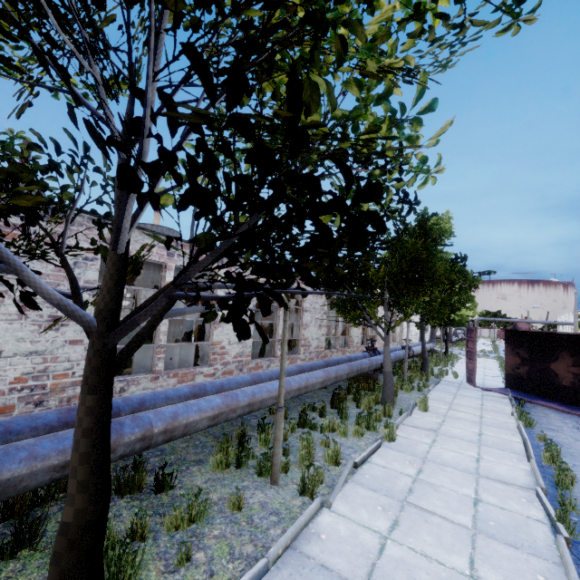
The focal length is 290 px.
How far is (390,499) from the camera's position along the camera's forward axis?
16.4ft

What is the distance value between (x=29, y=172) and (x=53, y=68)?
1.13 metres

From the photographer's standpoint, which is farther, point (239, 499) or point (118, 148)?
point (239, 499)

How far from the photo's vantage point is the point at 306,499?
482 centimetres

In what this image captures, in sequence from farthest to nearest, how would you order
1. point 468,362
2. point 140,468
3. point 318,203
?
point 468,362 → point 140,468 → point 318,203

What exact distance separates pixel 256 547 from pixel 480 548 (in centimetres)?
311

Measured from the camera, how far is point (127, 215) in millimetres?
2518

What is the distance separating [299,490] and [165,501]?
219cm

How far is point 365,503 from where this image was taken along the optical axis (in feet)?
15.9

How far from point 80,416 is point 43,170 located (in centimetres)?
289

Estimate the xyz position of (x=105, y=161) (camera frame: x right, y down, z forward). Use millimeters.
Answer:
(-2738, -1903, 4305)

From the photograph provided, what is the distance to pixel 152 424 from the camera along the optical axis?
455cm

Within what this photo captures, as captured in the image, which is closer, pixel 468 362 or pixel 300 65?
pixel 300 65

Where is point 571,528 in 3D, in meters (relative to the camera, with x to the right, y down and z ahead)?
(4.28, 3.63, 4.41)

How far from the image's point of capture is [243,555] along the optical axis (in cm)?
362

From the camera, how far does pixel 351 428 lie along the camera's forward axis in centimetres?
751

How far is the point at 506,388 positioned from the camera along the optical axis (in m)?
14.8

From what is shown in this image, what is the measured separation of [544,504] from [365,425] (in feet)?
12.5

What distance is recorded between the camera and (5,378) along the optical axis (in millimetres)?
5578

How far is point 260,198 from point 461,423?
1056 cm

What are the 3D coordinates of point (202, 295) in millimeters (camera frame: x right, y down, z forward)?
(-747, 50, 2479)

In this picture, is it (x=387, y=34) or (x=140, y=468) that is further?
(x=140, y=468)

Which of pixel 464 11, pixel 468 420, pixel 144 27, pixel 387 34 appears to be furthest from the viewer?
pixel 468 420
